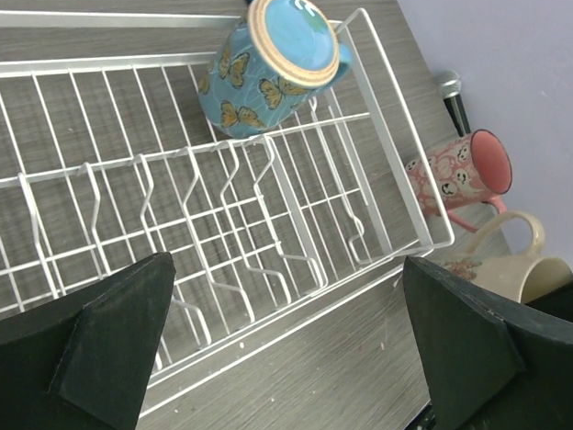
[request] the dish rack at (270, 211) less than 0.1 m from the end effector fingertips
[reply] no
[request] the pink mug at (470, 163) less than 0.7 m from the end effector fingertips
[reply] yes
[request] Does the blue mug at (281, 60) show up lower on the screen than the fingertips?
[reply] no
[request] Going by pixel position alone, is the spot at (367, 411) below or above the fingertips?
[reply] below
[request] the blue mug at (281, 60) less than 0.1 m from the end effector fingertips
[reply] no
